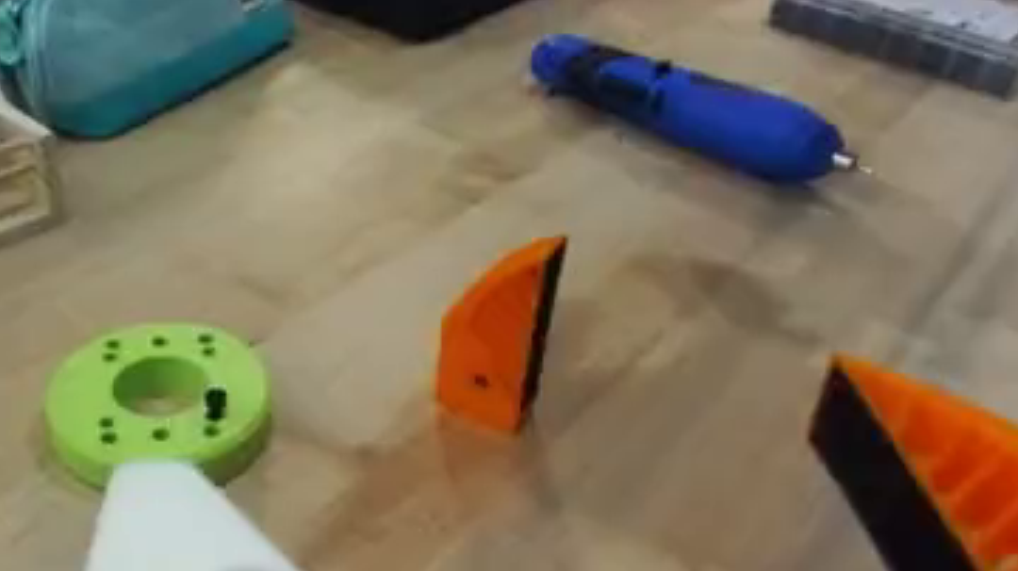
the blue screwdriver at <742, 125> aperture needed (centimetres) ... 4.4
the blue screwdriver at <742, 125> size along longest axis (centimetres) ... 21.5
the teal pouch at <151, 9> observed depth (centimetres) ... 62.8
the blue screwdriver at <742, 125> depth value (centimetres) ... 60.1
